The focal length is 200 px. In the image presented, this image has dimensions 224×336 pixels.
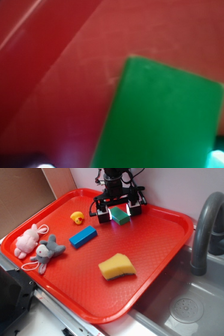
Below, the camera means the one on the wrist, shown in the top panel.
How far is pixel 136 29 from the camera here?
0.09m

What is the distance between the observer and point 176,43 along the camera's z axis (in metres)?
0.09

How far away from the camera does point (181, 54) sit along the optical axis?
3.63 inches

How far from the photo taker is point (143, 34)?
3.63 inches

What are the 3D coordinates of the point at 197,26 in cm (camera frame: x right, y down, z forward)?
(4.2, -2.9, 9.4)

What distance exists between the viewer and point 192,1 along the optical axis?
3.79 inches

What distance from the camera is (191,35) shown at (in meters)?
0.09

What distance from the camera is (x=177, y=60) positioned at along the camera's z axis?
0.09m

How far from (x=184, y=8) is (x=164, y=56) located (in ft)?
0.09

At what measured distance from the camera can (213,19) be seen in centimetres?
9.4

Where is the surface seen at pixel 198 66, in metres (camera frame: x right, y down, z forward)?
(0.041, -0.008, 0.091)

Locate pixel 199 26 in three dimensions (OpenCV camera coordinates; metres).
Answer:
(0.043, -0.029, 0.094)

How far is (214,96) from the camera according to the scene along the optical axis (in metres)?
0.08
